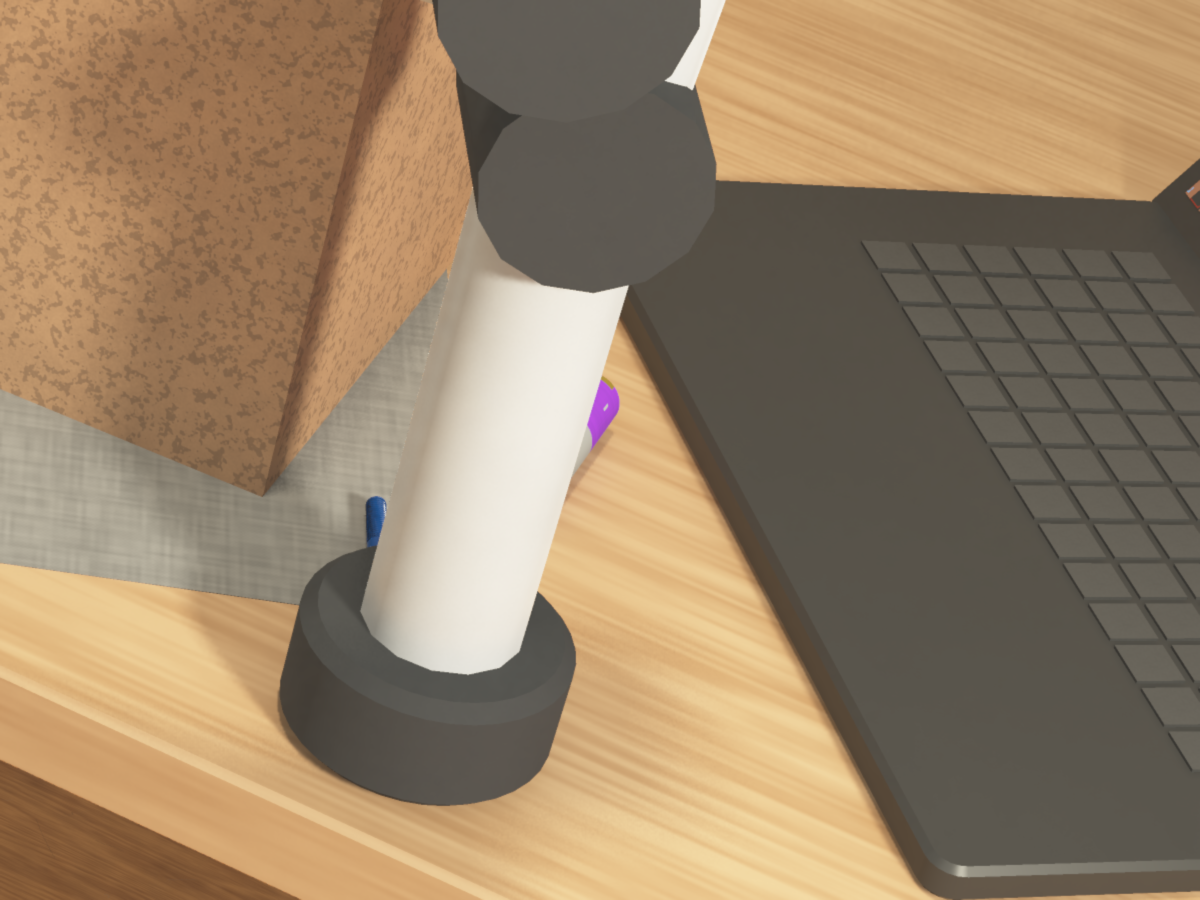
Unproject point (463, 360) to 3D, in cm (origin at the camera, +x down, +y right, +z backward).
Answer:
(-2.2, -3.3, -89.8)

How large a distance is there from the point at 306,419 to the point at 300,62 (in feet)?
0.42

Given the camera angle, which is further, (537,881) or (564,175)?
(537,881)

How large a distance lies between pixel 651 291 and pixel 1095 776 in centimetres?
23.7

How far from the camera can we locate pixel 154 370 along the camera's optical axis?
1038mm

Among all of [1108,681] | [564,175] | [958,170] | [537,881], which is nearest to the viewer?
[564,175]

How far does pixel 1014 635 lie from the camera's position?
106.2 cm

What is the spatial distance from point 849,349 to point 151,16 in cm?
28.3

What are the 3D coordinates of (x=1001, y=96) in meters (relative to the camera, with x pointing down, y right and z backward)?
(-0.130, 0.148, -1.363)

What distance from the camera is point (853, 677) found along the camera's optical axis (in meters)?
1.03

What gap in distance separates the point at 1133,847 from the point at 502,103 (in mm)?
323

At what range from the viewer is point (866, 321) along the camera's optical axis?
1184 millimetres

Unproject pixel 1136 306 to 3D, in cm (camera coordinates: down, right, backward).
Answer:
(-4.8, 17.9, -123.3)

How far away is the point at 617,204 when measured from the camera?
0.86m

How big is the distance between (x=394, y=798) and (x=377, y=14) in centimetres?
20.3

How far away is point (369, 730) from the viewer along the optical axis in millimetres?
940

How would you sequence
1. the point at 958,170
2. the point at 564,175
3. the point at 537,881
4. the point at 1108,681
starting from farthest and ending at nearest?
the point at 958,170 → the point at 1108,681 → the point at 537,881 → the point at 564,175

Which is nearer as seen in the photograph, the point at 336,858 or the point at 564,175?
the point at 564,175

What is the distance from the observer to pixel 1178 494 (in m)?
1.15

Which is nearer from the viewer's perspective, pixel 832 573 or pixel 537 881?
pixel 537 881

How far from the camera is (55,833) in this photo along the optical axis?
1969 mm

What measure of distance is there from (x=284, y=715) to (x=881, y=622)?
0.598ft

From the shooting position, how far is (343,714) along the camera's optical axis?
37.11 inches
